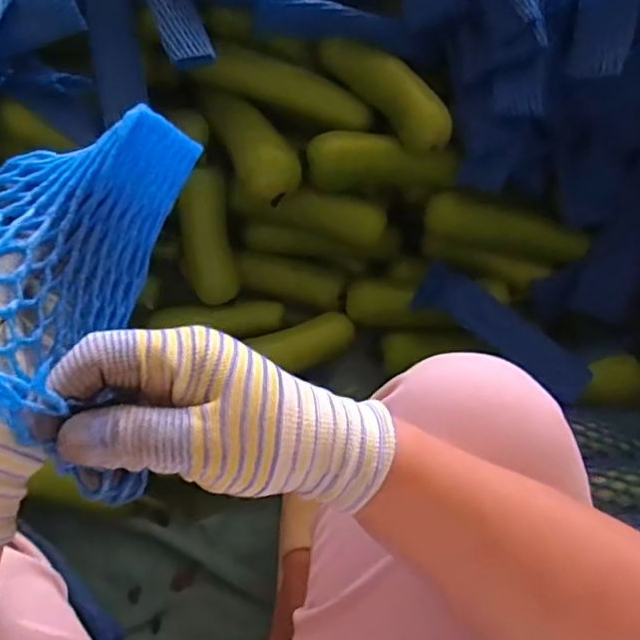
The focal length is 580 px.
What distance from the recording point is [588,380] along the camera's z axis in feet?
2.298

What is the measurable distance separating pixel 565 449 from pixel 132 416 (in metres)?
0.257

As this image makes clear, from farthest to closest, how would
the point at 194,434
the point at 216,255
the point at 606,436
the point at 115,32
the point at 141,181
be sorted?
the point at 216,255, the point at 606,436, the point at 115,32, the point at 141,181, the point at 194,434

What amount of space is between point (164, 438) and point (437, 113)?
1.734ft

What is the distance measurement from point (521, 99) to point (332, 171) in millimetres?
213

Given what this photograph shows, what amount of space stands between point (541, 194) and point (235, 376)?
57.0cm

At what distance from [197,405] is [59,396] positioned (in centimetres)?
5.3

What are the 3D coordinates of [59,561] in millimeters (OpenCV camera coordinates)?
(-279, 256, 617)

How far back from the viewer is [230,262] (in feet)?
2.411

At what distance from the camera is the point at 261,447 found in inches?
9.27

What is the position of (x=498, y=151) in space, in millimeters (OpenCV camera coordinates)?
(198, -190, 656)

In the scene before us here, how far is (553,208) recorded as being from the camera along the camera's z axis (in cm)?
70.8

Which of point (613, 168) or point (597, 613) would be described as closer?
point (597, 613)

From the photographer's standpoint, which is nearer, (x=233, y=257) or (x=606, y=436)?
(x=606, y=436)

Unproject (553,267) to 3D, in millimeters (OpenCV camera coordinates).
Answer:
(284, -67, 737)

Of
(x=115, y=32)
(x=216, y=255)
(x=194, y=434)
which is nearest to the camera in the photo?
(x=194, y=434)

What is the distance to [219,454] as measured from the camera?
0.751 feet

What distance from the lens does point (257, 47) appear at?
66.2cm

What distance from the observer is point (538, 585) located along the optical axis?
0.877 feet

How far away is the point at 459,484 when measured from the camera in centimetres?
26.7

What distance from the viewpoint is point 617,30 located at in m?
0.577

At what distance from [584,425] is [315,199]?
38.5 centimetres

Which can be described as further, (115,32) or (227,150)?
(227,150)
